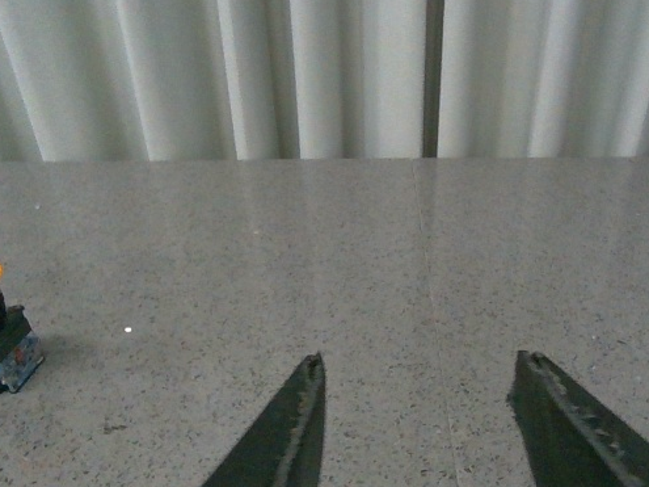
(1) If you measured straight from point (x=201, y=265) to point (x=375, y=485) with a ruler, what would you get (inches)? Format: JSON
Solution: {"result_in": 10.1}
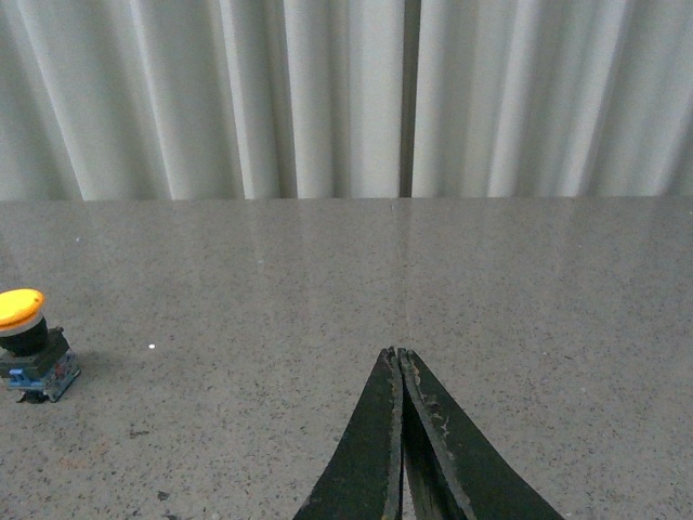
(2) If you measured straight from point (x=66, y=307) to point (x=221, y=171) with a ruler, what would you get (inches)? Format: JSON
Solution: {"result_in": 14.1}
